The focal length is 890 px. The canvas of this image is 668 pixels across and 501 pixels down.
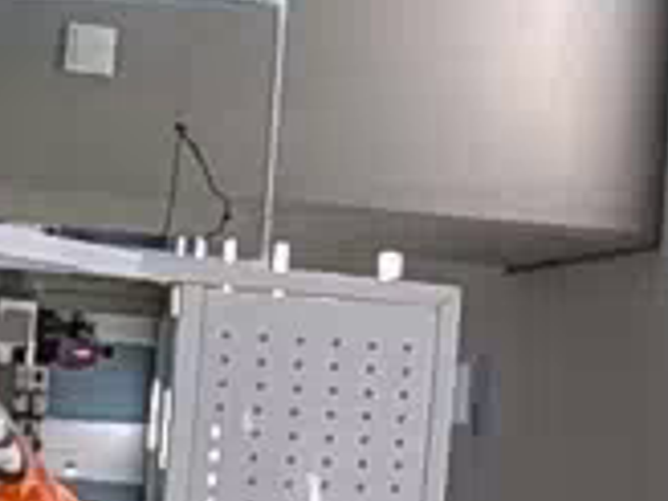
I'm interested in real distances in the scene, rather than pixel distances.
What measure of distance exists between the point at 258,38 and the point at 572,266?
4.078 ft

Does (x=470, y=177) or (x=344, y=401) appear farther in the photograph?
(x=470, y=177)

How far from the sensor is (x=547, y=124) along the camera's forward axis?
250.7 cm

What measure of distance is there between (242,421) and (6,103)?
1795 millimetres

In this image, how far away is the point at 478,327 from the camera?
11.464ft

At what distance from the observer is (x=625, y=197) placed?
254.0cm

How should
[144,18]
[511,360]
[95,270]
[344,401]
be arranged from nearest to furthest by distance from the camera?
1. [95,270]
2. [344,401]
3. [144,18]
4. [511,360]

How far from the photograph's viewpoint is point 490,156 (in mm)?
2457

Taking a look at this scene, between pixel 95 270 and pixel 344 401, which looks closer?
pixel 95 270

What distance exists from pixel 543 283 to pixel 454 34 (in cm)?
98.4

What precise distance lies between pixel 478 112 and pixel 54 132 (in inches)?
42.98

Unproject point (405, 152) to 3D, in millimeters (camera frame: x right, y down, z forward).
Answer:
(166, -246, 2398)

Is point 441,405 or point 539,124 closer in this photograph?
point 441,405

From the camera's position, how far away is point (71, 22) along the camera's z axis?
2.193m

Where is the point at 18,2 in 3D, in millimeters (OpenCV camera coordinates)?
(-787, -629, 2157)

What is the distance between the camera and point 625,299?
2666mm

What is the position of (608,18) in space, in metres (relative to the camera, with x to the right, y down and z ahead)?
(0.686, -0.596, 2.585)

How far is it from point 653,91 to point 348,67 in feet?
2.663

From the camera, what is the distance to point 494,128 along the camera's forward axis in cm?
246.8

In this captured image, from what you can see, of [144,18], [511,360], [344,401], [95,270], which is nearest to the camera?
[95,270]

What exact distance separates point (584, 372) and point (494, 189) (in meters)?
0.697

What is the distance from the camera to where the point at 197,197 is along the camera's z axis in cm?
224.2

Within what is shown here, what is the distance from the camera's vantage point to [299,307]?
0.599 m
